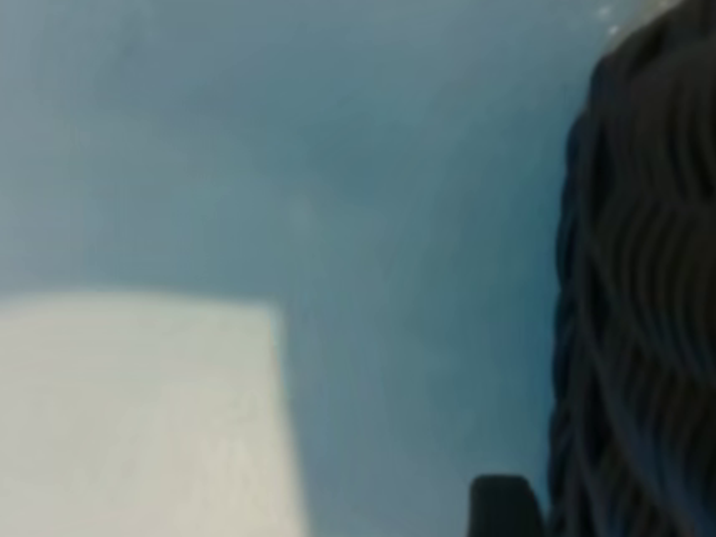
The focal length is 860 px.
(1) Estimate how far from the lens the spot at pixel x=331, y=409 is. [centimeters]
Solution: Approximately 14.1 cm
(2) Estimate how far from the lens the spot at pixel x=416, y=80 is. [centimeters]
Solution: Approximately 13.0 cm
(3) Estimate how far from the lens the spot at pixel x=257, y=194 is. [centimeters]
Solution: Approximately 12.8 cm
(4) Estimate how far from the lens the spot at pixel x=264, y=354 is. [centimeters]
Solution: Approximately 13.5 cm
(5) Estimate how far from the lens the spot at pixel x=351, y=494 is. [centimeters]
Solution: Approximately 14.6 cm
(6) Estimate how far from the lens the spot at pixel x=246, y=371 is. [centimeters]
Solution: Approximately 13.5 cm
